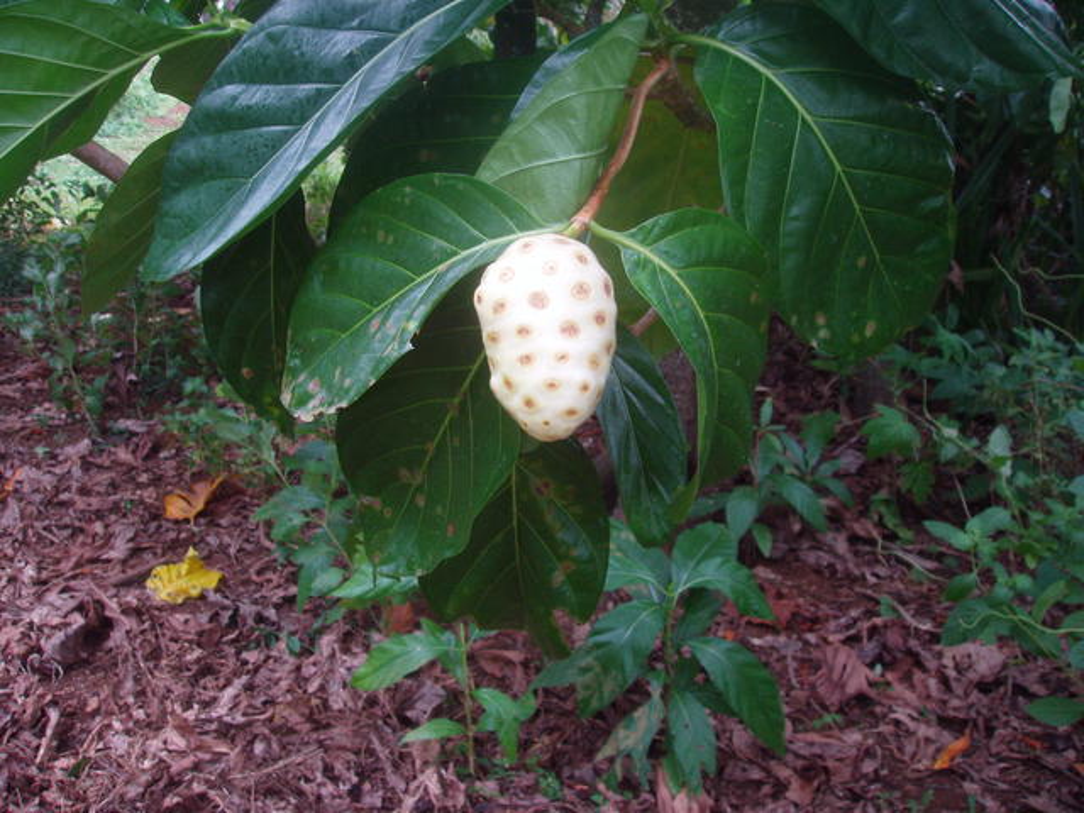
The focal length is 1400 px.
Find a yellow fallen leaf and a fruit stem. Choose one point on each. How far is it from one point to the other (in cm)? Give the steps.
Yellow fallen leaf: pixel (182, 580), depth ~ 183.6 cm
Fruit stem: pixel (620, 148), depth ~ 70.7 cm
Gap across the image ~ 62.6 cm
Depth gap = 183.6 - 70.7 = 112.9 cm
Total distance = sqrt(gap across the image**2 + depth gap**2) = sqrt(62.6**2 + 112.9**2) = 129.1 cm
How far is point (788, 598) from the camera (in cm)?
189.6
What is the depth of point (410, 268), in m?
0.664
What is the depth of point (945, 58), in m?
0.710
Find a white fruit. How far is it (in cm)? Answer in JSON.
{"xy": [547, 332], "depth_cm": 60.6}
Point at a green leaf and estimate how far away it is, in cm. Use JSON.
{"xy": [427, 444], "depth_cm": 73.7}
